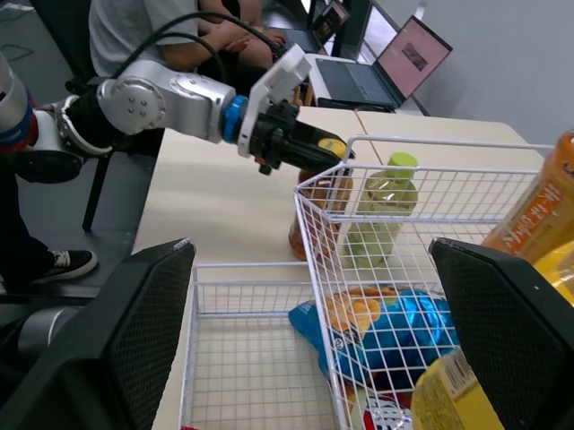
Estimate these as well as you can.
The distance between the lens and the spot at 181,278 is 9.1 centimeters.
From where the picture was taken, the spot at 554,376 is about 5.9 centimeters away.
Straight-line distance, the spot at 225,212 to the spot at 554,376: 45.7 centimeters.
From the lens, the spot at 283,112 is about 35.5 centimeters away.
